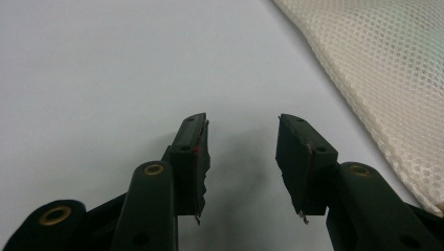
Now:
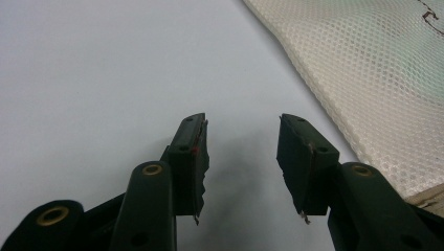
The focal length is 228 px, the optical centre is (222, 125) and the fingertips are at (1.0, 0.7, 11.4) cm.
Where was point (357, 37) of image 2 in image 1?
[388, 29]
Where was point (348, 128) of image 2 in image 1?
[376, 127]
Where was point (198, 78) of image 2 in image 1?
[215, 71]
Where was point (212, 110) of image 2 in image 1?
[228, 104]
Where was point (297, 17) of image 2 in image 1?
[324, 7]
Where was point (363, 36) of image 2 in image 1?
[395, 28]
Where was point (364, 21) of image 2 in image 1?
[396, 12]
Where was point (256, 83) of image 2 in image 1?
[277, 77]
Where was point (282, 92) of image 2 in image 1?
[305, 87]
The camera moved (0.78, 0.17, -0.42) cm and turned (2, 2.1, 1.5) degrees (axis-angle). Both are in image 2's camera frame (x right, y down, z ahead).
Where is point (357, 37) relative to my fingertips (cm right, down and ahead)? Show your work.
In image 1: (388, 29)
Lens distortion: small
Without the rotation = (388, 29) rotated by (-2, -2.1, -1.5) degrees = (371, 36)
Shift in x = 371 - 357 = 14 px
Pixels from centre = 371 - 222 = 149 px
Depth = (focal length * move right - pixels from centre * move ahead) / shift = (228 * 0.78 - 149 * (-0.42)) / 14 = (177.84 - (-62.58)) / 14 = 240.42 / 14 = 17.2 cm
Right of the camera: about 10.3 cm
Down from the camera: about -6.8 cm
Offset = (right, down, depth) - fingertips = (10.3, -6.8, 17.2) - (1.0, 0.7, 11.4) = (9.3, -7.5, 5.8) cm
Between the fingers? no
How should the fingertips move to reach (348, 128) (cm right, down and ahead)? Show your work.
In image 1: (376, 127)
Lens distortion: small, but the shift is too small to rely on once the turn is undone
Depth: about 13.7 cm
Right of the camera = (x - centre x) * depth / focal length = (348 - 222) * 13.7 / 228 = 7.6 cm
Down from the camera = (y - centre y) * depth / focal length = (128 - 125) * 13.7 / 228 = 0.2 cm
Offset = (right, down, depth) - fingertips = (7.6, 0.2, 13.7) - (1.0, 0.7, 11.4) = (6.6, -0.5, 2.3) cm
Between the fingers? no
